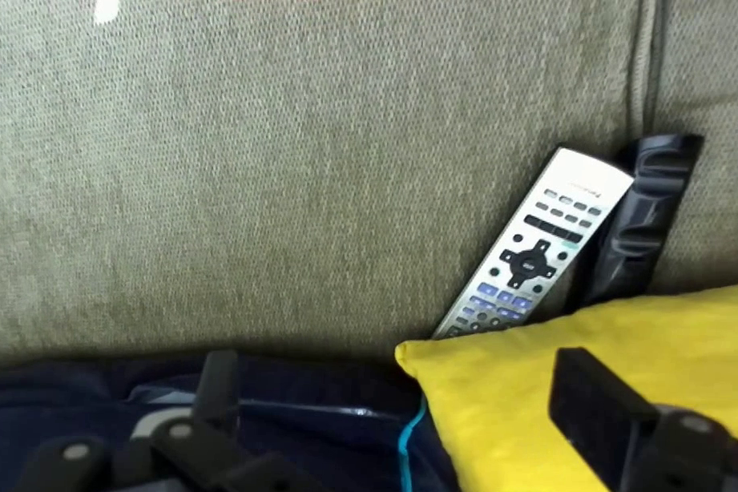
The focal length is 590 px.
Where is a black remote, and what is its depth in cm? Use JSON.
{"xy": [640, 215], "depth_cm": 35.8}
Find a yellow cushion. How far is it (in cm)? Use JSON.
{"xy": [677, 345], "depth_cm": 34.1}
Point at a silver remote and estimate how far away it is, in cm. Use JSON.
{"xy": [532, 248], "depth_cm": 37.4}
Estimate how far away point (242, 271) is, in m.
0.432
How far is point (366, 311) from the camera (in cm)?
43.4
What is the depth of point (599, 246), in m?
0.377
